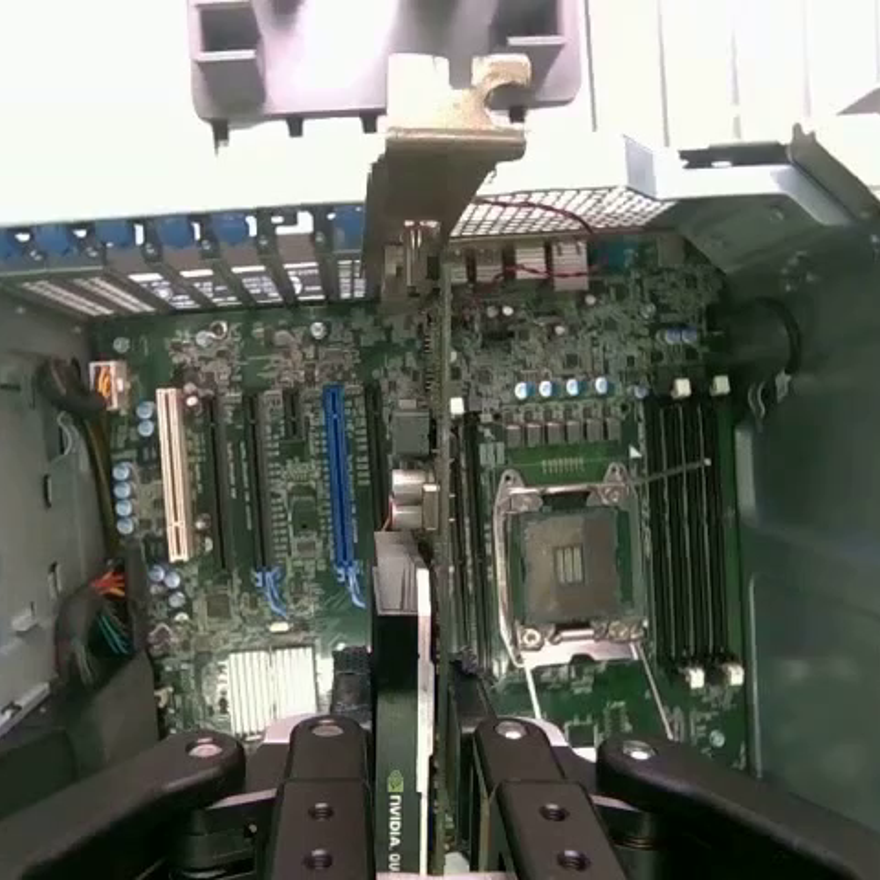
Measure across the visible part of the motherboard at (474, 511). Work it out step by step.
Real span ≈ 31.7 cm
Opposite edges: (117, 531), (732, 498)
Apparent span = sqrt((732 - 117)^2 + (531 - 498)^2) = 616 px
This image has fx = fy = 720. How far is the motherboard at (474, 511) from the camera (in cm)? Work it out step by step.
Depth = focal length * real span / apparent span = 720 * 31.7 / 616 = 37.1 cm
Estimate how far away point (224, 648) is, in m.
0.371
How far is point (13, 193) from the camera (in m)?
0.215
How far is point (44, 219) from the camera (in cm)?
21.6
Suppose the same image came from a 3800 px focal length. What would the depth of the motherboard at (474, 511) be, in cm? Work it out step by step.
Depth = focal length * real span / apparent span = 3800 * 31.7 / 616 = 195.6 cm
